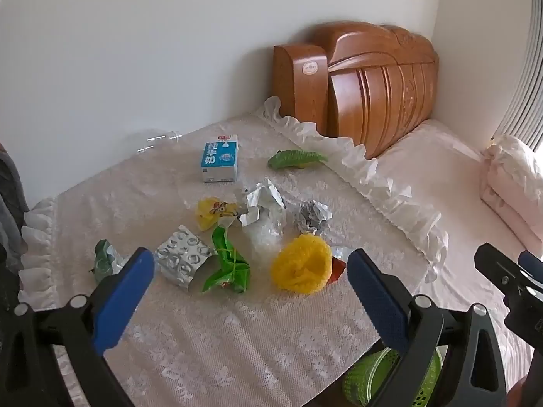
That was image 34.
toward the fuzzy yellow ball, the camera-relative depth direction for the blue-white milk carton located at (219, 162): closer
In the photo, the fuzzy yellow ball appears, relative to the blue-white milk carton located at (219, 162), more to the right.
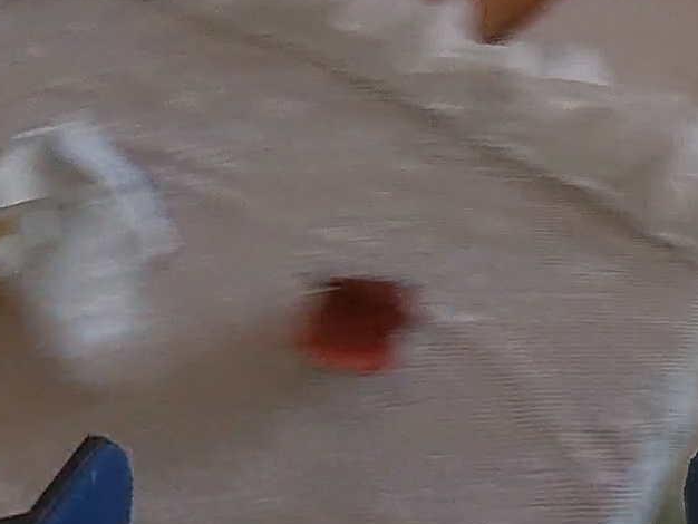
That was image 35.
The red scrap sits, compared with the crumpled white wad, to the right in the photo.
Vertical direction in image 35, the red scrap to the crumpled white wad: up.
